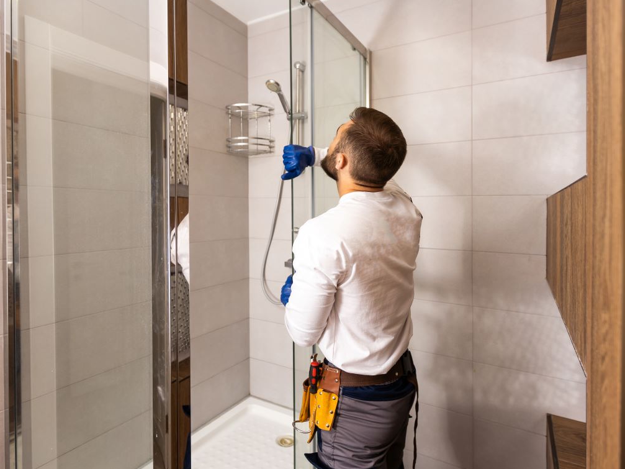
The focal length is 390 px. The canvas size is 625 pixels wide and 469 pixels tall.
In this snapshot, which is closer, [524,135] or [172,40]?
[172,40]

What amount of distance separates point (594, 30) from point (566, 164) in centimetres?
116

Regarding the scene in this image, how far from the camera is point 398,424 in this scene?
1161 millimetres

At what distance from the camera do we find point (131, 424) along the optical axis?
2.55 ft

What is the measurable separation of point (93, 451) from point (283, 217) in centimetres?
160

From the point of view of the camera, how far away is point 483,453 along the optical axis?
5.31 ft

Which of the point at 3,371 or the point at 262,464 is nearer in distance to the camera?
the point at 3,371

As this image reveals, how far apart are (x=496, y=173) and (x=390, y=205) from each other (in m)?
0.70

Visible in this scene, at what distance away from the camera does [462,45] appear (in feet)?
5.32

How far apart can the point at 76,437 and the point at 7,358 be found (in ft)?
1.33

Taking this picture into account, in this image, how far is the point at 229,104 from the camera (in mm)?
2245

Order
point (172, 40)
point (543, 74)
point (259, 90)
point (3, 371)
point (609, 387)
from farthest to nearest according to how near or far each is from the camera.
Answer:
1. point (259, 90)
2. point (543, 74)
3. point (3, 371)
4. point (172, 40)
5. point (609, 387)

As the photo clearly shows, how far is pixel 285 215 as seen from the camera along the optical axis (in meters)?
2.28

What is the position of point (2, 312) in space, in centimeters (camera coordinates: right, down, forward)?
(-84, 21, 106)

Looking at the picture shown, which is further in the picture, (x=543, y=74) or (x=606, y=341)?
(x=543, y=74)

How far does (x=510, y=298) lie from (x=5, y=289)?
5.62 ft

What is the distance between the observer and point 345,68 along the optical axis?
5.32ft

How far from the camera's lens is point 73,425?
2.70 feet

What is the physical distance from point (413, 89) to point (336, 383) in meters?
1.28

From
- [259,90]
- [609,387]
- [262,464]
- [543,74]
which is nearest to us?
[609,387]

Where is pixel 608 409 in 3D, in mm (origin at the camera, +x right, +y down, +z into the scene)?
(285, 168, 372)

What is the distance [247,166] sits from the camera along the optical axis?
7.83 feet

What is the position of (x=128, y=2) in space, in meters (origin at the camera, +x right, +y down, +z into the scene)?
(-0.35, -0.45, 0.76)
